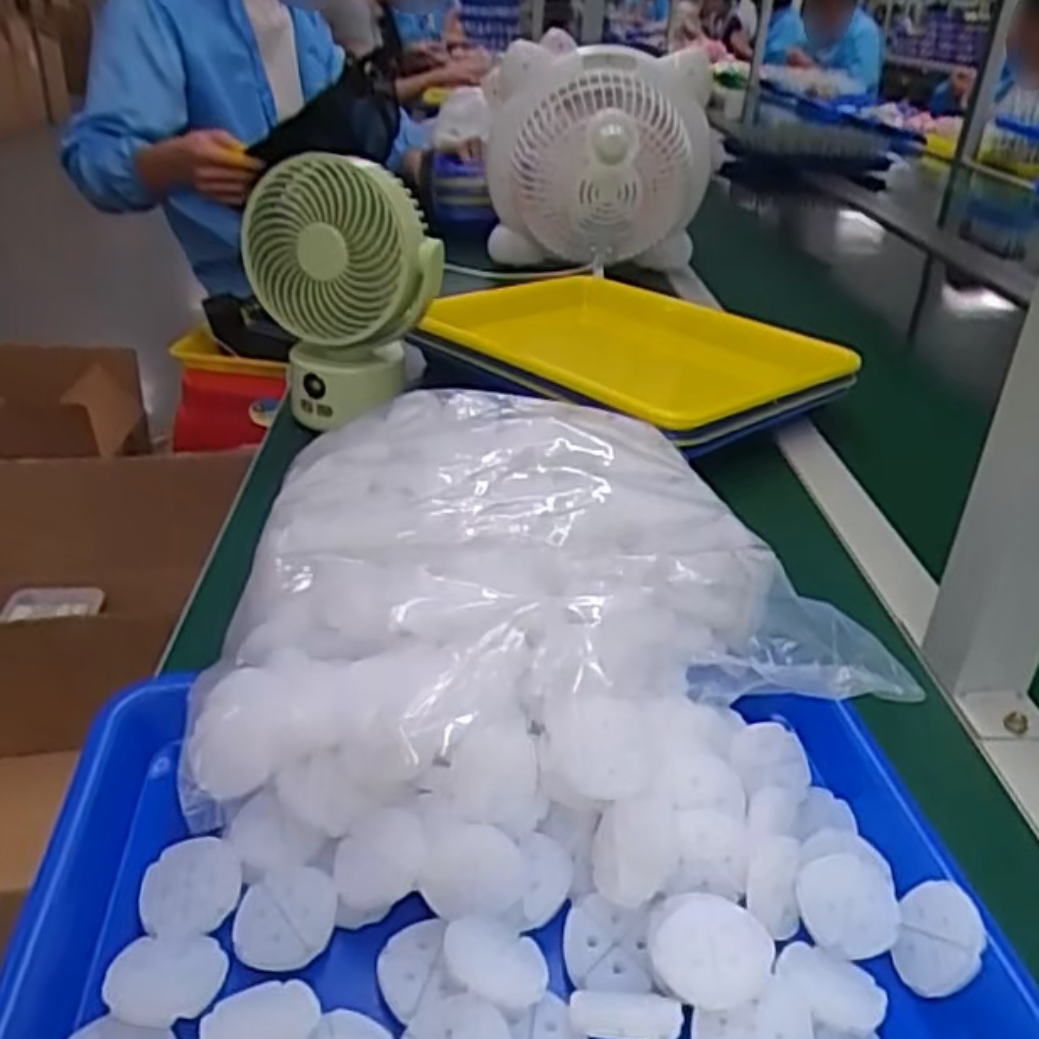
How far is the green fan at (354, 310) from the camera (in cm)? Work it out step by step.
Edge pixels: (327, 153), (327, 431)
Physical span ~ 20.0 cm
Span in pixels = 431 - 153 = 278 px
Focal length ~ 950 px
Depth = focal length * physical span / span in pixels = 950 * 20.0 / 278 = 68.3 cm
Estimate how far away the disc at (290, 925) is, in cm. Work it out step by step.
Edge pixels: (285, 868), (285, 972)
Physical span ~ 3.7 cm
Span in pixels = 972 - 868 = 104 px
Depth = focal length * physical span / span in pixels = 950 * 3.7 / 104 = 33.8 cm
